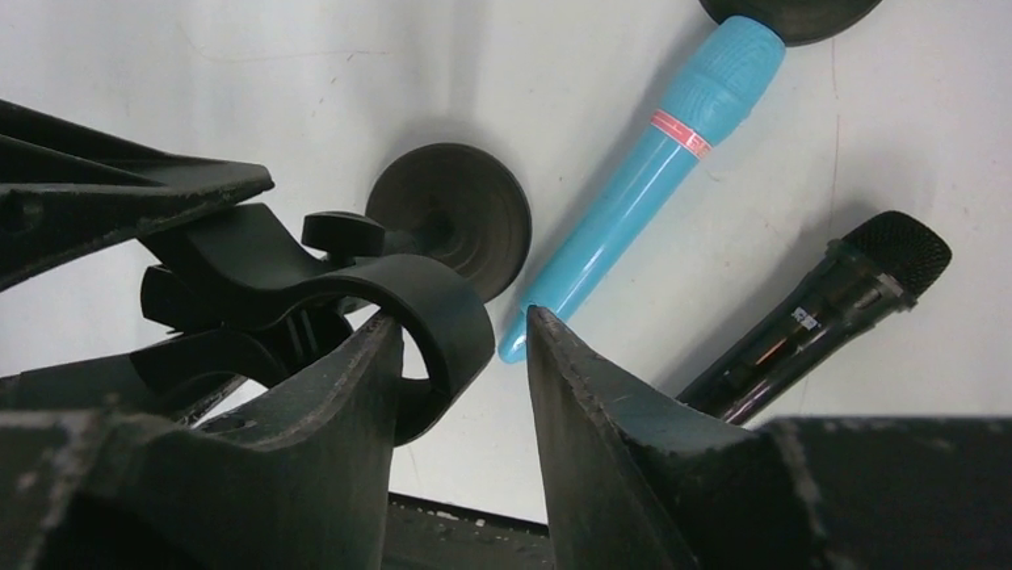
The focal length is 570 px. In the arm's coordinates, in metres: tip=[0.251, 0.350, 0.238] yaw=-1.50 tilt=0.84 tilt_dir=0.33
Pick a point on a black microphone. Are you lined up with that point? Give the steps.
Black microphone: at (885, 262)
Where the gripper would land if lowered vertically: (464, 322)
Error right in the picture: about 0.166 m
Error up in the picture: about 0.003 m
Picture right, in the arm's axes = (cos(yaw), sin(yaw)) = (cos(-1.50), sin(-1.50)) = (0.071, -0.997)
Picture up, in the arm's axes = (-sin(yaw), cos(yaw)) = (0.997, 0.071)
Move = error right * picture right + error up * picture up = 0.166 * (0.071, -0.997) + 0.003 * (0.997, 0.071) = (0.015, -0.165) m
Target = tip + move = (0.251, 0.350) + (0.015, -0.165) = (0.266, 0.185) m
Length of the move = sqrt(0.015^2 + (-0.165)^2) = 0.166 m
Lined up (within 0.02 m)? 0.166 >= 0.02, so no
